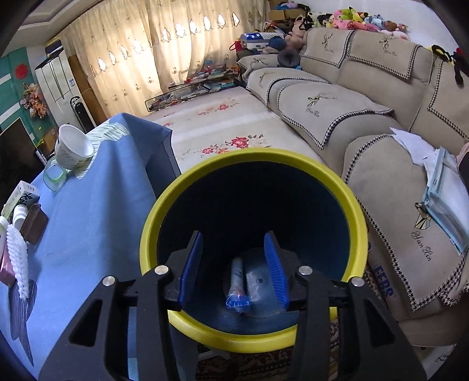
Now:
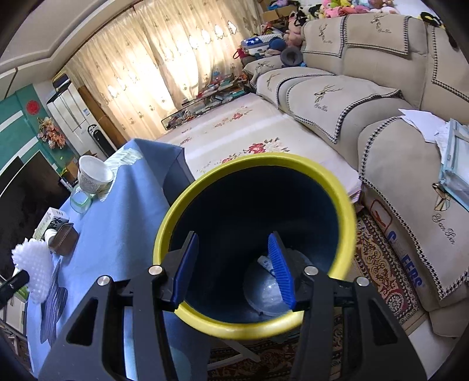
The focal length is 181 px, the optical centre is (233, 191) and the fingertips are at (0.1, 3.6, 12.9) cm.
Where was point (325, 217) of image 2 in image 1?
[326, 219]
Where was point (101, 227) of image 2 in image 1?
[77, 210]
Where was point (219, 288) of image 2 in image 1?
[203, 287]
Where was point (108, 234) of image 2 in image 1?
[87, 219]
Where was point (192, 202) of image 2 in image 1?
[185, 192]
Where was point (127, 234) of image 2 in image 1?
[108, 221]
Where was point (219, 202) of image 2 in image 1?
[213, 195]
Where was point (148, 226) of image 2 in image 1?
[130, 213]
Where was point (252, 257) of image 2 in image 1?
[234, 254]
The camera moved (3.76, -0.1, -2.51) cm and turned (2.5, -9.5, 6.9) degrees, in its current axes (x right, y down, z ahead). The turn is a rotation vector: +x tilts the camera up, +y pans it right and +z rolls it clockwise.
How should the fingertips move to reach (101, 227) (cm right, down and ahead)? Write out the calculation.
Same point in image 1: (77, 210)
Lens distortion: too large to triangulate
Estimated depth ≈ 22.2 cm
Right of the camera ≈ -20.4 cm
Down from the camera ≈ 5.5 cm
From the fingertips = (right, down, depth) - fingertips = (-20.4, 5.5, 22.2) - (0.1, 3.6, 12.9) = (-20.5, 1.9, 9.3) cm
Between the fingers? no
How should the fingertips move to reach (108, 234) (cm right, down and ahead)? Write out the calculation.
Same point in image 1: (87, 219)
Lens distortion: too large to triangulate
Estimated depth ≈ 20.1 cm
Right of the camera ≈ -17.2 cm
Down from the camera ≈ 5.9 cm
From the fingertips = (right, down, depth) - fingertips = (-17.2, 5.9, 20.1) - (0.1, 3.6, 12.9) = (-17.3, 2.3, 7.2) cm
Between the fingers? no
